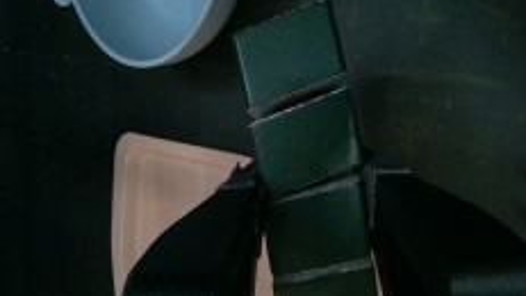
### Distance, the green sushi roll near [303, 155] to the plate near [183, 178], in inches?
approx 6 inches

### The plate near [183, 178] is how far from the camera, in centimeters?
That's 24 centimeters.

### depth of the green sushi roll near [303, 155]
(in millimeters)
I'd say 120 millimeters.

